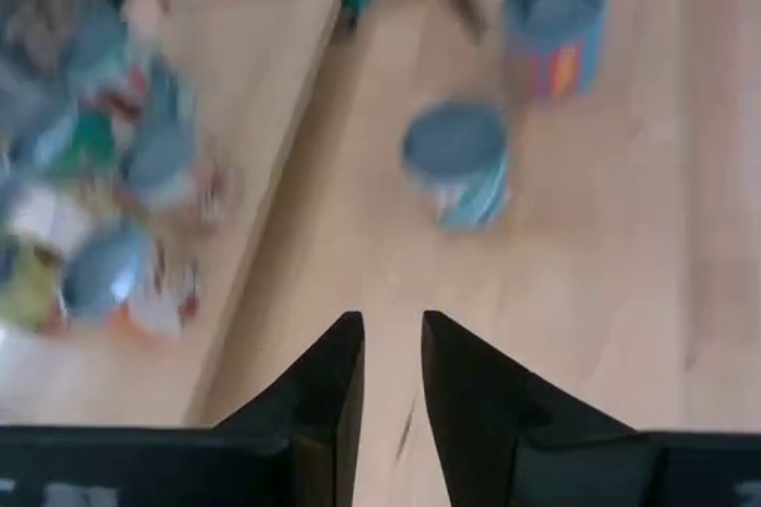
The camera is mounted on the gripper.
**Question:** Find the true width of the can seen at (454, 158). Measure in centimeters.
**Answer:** ~6.0 centimeters

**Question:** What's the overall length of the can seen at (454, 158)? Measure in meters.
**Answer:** ~0.087 meters

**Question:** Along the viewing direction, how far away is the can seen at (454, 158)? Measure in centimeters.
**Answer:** ~28.3 centimeters

